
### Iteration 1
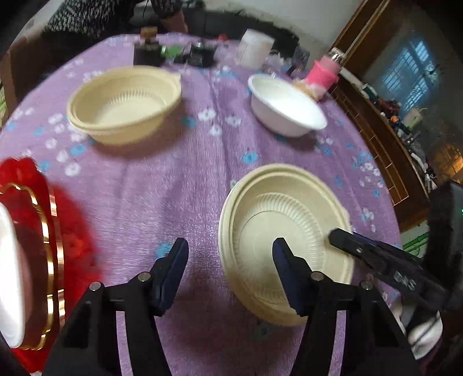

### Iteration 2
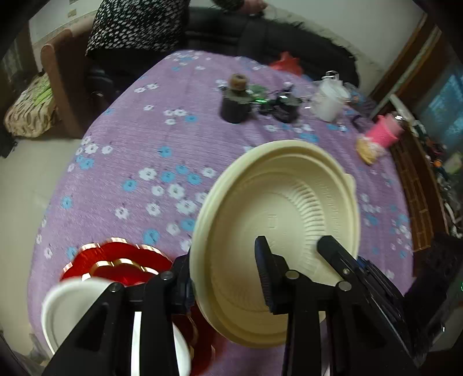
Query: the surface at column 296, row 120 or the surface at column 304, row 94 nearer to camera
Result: It looks like the surface at column 296, row 120 is nearer.
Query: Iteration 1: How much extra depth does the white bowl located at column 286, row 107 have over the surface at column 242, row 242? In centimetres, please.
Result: Something like 14.4 cm.
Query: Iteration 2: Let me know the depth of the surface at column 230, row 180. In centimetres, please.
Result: It's 8.7 cm away.
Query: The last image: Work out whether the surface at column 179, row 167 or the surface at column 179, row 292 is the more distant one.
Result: The surface at column 179, row 167 sits farther back.
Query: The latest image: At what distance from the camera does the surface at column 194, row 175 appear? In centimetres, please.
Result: I'd estimate 27.1 cm.
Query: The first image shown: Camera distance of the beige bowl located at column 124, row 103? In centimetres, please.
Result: 19.7 cm.
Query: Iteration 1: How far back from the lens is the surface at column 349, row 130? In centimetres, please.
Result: It's about 40.7 cm away.
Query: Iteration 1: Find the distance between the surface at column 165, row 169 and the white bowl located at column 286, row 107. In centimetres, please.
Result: roughly 26.3 cm
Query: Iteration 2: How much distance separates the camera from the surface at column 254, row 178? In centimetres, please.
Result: 11.9 cm from the camera.
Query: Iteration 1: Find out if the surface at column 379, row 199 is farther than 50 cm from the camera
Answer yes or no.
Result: no
